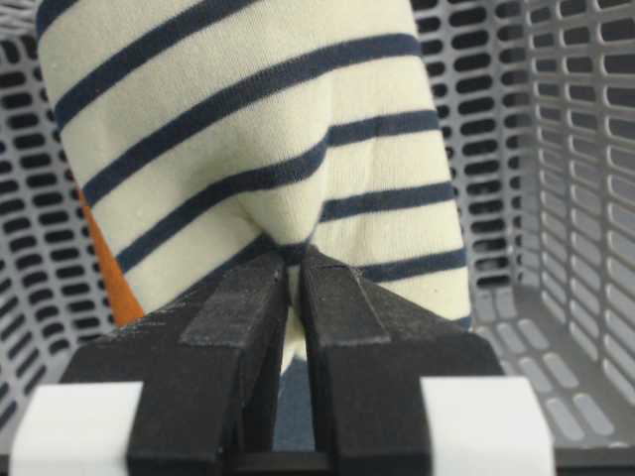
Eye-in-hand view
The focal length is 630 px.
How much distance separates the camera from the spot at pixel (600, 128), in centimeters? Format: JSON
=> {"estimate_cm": 33.5}
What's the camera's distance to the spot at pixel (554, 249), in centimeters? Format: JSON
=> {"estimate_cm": 42.6}
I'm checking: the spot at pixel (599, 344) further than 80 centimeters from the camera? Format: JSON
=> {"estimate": false}
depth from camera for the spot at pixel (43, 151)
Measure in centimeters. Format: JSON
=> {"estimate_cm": 44.0}
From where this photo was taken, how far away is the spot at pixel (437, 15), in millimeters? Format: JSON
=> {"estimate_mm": 407}
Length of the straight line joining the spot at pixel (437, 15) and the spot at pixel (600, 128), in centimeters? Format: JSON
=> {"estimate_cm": 13.3}
